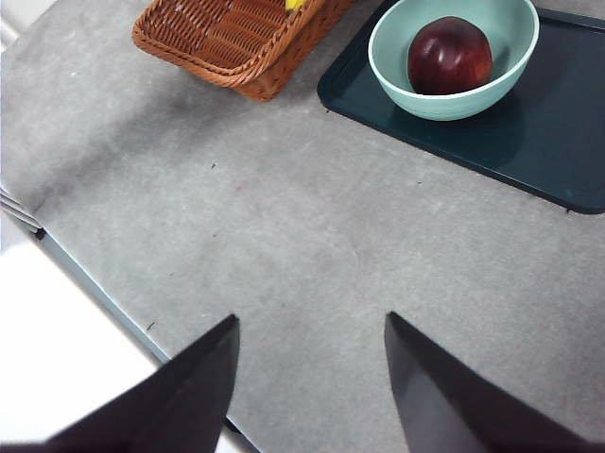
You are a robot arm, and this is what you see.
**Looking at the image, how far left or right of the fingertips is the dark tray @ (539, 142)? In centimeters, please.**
16.9 right

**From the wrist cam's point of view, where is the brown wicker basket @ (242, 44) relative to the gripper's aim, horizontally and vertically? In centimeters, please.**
7.4 left, 8.7 up

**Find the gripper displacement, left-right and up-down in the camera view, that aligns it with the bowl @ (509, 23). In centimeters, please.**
15.1 right, 9.8 up

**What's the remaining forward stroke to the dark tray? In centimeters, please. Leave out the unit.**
21.4

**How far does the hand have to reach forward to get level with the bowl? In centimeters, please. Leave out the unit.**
25.5

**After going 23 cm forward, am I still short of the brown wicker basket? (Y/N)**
Y

